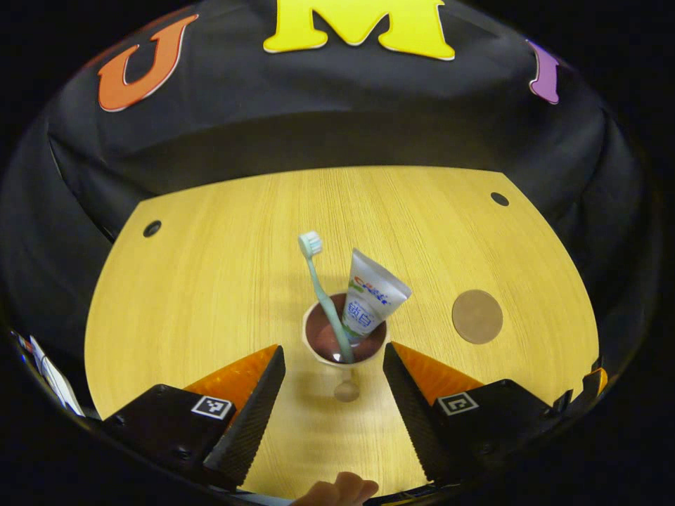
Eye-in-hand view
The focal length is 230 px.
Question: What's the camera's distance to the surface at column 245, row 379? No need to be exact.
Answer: Approximately 9 centimetres

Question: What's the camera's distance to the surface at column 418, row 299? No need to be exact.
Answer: Approximately 28 centimetres

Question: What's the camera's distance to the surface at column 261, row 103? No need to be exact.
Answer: Approximately 30 centimetres

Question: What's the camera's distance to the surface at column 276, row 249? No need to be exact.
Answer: Approximately 33 centimetres

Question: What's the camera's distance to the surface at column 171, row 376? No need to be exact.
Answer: Approximately 19 centimetres

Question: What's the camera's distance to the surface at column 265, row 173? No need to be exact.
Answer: Approximately 44 centimetres

